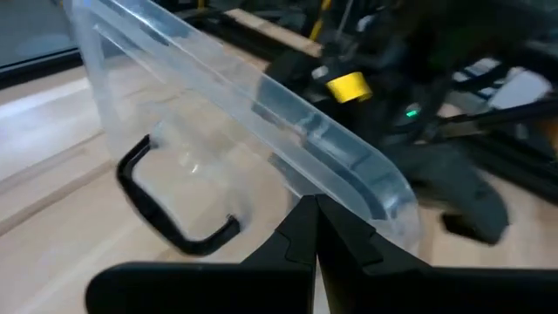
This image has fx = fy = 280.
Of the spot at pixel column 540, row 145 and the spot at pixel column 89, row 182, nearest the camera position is the spot at pixel column 89, row 182.
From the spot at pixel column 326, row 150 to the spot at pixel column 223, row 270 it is 9.1 cm.
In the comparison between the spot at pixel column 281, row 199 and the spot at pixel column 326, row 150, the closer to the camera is the spot at pixel column 326, row 150.
